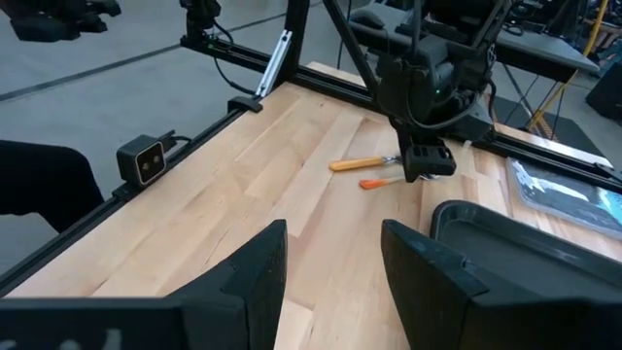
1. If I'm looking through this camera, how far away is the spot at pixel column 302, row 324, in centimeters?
29.6
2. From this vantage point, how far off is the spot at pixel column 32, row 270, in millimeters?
280
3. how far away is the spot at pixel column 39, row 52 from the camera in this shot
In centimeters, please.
234.8
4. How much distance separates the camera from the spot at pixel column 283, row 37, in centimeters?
66.1
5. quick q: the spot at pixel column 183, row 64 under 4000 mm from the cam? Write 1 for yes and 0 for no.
1
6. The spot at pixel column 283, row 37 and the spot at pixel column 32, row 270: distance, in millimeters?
571
